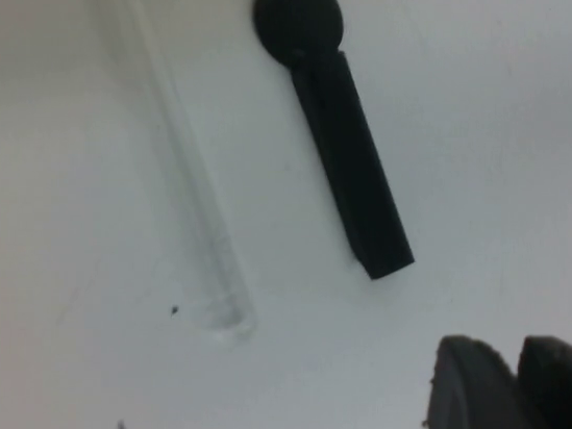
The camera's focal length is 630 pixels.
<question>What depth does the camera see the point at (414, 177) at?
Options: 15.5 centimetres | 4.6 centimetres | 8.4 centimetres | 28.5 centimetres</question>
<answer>28.5 centimetres</answer>
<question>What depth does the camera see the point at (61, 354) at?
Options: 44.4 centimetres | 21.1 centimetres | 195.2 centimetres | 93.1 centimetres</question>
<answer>21.1 centimetres</answer>
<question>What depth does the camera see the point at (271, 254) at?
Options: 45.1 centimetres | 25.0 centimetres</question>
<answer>25.0 centimetres</answer>
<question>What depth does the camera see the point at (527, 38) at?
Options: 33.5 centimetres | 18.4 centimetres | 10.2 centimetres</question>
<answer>33.5 centimetres</answer>
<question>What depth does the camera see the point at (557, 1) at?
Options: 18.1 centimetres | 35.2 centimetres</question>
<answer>35.2 centimetres</answer>
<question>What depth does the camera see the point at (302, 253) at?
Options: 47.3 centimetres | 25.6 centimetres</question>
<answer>25.6 centimetres</answer>
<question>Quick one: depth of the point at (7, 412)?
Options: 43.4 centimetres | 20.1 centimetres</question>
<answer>20.1 centimetres</answer>
